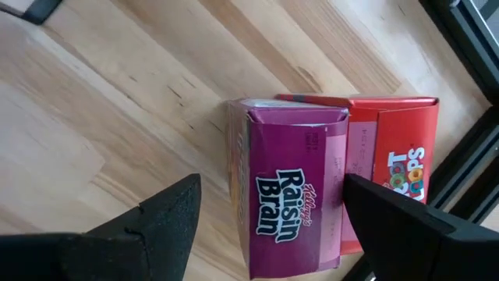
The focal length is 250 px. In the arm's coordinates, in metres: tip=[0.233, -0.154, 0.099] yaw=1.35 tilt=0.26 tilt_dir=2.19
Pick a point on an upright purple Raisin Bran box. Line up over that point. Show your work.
Upright purple Raisin Bran box: pixel (292, 194)
Where the gripper would land: (279, 183)
Error right in the image ≈ 0.002 m
Error up in the image ≈ -0.001 m
Image right, in the arm's axes = (cos(yaw), sin(yaw)) = (cos(1.35), sin(1.35)) = (0.219, 0.976)
Image up, in the arm's axes = (-sin(yaw), cos(yaw)) = (-0.976, 0.219)
Move = error right * image right + error up * image up = 0.002 * (0.219, 0.976) + (-0.001) * (-0.976, 0.219) = (0.001, 0.002) m
Target = tip + move = (0.233, -0.154) + (0.001, 0.002) = (0.234, -0.152) m
Length of the move = sqrt(0.001^2 + 0.002^2) = 0.002 m
Lined up to begin with (within 0.02 m)? 0.002 < 0.02, so yes
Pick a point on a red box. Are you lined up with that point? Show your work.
Red box: pixel (394, 168)
Where the gripper would land: (279, 183)
Error right in the image ≈ 0.054 m
Error up in the image ≈ 0.005 m
Image right, in the arm's axes = (cos(yaw), sin(yaw)) = (cos(1.35), sin(1.35)) = (0.219, 0.976)
Image up, in the arm's axes = (-sin(yaw), cos(yaw)) = (-0.976, 0.219)
Move = error right * image right + error up * image up = 0.054 * (0.219, 0.976) + 0.005 * (-0.976, 0.219) = (0.007, 0.054) m
Target = tip + move = (0.233, -0.154) + (0.007, 0.054) = (0.240, -0.100) m
Length of the move = sqrt(0.007^2 + 0.054^2) = 0.054 m
Lined up (within 0.02 m)? 0.054 >= 0.02, so no
